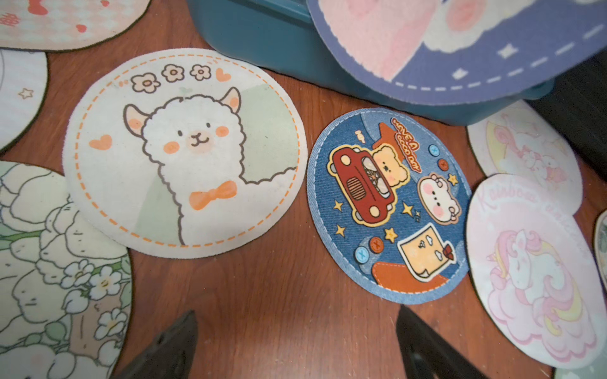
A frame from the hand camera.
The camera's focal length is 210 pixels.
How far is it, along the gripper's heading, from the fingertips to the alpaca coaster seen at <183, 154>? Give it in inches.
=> 3.9 inches
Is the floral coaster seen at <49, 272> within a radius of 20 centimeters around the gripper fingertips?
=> yep
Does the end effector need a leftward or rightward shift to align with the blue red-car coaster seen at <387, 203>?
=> right
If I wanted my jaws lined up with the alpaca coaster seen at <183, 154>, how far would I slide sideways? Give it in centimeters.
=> 9.0 centimeters left
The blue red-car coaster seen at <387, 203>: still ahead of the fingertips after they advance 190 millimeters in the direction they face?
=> nope
